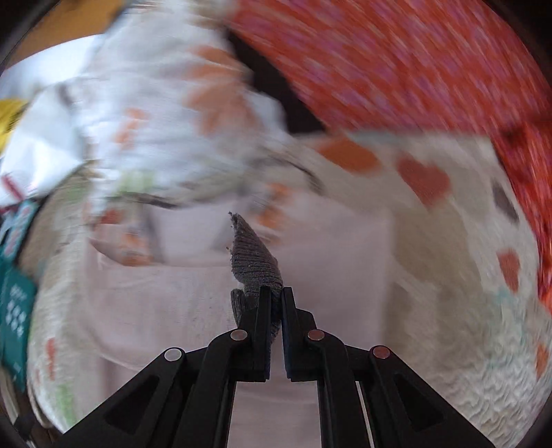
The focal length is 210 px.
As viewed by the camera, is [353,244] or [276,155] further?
[276,155]

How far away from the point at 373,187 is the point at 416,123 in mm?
201

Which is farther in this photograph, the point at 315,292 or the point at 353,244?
the point at 353,244

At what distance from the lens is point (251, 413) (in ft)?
0.41

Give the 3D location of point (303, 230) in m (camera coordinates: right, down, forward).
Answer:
(0.032, -0.007, 0.217)

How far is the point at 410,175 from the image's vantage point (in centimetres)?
22.3

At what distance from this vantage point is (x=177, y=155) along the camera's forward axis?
26.2 centimetres

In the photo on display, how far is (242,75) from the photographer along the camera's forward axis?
21.3 cm

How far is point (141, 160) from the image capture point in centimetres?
26.5

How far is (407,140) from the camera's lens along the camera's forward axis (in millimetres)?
265

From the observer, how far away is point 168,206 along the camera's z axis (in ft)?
0.94

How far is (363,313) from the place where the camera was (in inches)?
6.09

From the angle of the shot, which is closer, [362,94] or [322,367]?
[322,367]

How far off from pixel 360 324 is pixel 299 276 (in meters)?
0.07

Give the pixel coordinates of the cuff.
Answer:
(253, 262)

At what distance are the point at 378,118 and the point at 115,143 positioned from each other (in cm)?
44.4

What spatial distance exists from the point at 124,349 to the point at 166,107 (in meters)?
0.32

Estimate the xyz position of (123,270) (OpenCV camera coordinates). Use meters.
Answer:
(-0.218, 0.048, 0.251)
